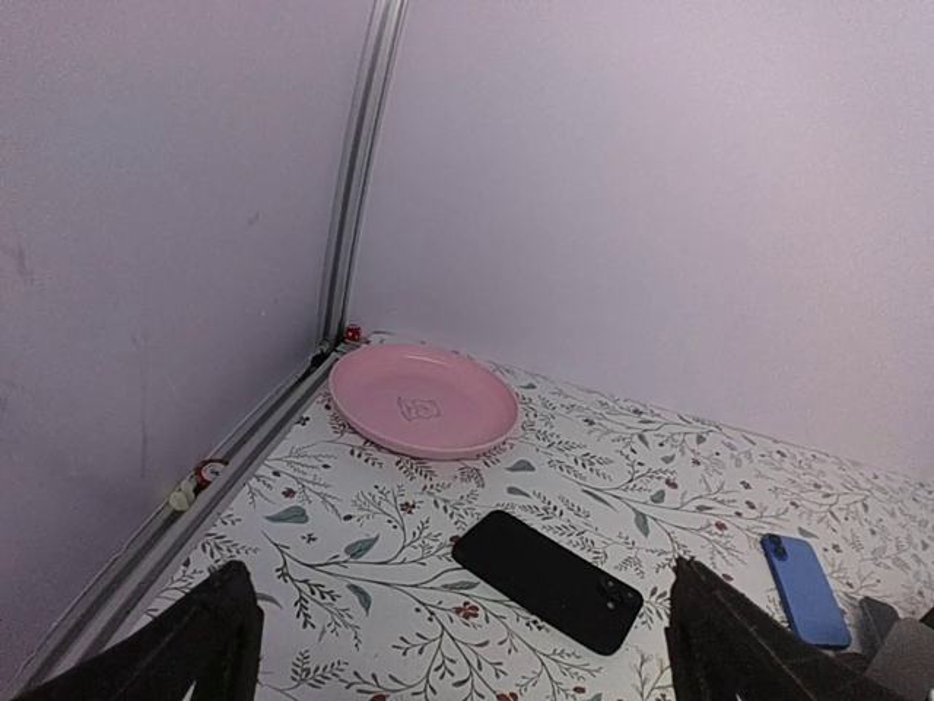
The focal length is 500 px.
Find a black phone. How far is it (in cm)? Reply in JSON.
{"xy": [552, 583], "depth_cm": 34.0}
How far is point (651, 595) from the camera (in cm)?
34.8
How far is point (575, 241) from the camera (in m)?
0.588
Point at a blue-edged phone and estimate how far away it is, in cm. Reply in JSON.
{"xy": [815, 617], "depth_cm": 32.6}
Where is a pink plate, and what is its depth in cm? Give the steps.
Position in the image: (419, 400)
Endpoints: (329, 378), (515, 425)
Size in the image = sqrt((515 - 329)^2 + (425 - 378)^2) = 192 px
Real size ≈ 19.4 cm
Distance = focal length * real size / size in the image = 500 * 19.4 / 192 = 50.5 cm
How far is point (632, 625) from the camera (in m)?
0.317
